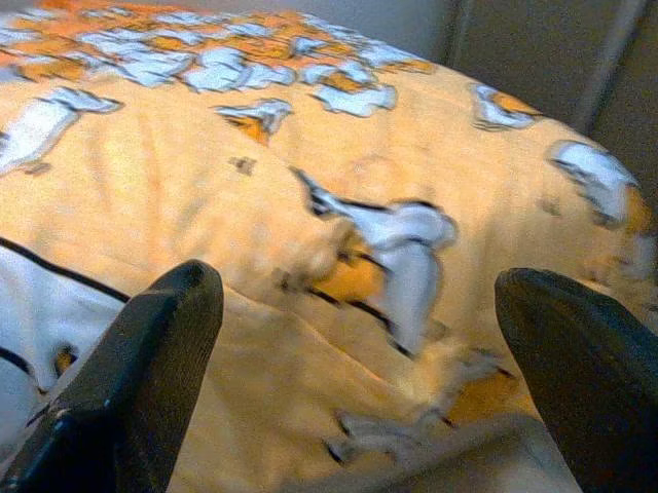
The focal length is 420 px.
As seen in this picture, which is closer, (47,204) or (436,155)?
(47,204)

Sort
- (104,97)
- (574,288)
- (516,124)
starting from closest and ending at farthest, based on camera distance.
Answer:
(574,288) → (104,97) → (516,124)

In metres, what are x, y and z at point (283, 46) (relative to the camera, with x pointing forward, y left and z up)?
(0.802, 0.090, 0.382)

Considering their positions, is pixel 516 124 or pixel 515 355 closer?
pixel 515 355

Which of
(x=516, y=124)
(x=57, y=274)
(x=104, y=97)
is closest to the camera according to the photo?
(x=57, y=274)

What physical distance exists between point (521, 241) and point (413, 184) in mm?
136

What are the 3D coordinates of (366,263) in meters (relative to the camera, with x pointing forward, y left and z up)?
(0.335, -0.030, -0.016)

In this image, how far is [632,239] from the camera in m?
0.515

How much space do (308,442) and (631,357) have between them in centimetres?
41.7

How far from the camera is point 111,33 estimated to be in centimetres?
84.9

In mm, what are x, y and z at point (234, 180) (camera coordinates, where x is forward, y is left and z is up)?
(369, 84, 56)

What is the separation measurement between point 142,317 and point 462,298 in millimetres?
382

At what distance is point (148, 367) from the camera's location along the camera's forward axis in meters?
0.063

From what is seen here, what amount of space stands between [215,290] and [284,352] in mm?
278

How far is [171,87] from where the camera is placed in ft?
1.867

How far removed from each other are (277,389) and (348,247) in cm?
15.4

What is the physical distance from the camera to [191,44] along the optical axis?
0.792 metres

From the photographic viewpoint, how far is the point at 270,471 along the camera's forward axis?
0.421 m

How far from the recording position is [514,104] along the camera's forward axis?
0.607m

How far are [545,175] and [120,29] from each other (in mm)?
886

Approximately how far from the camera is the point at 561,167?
1.577 feet

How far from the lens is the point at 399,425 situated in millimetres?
394

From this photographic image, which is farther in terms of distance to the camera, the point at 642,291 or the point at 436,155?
the point at 642,291
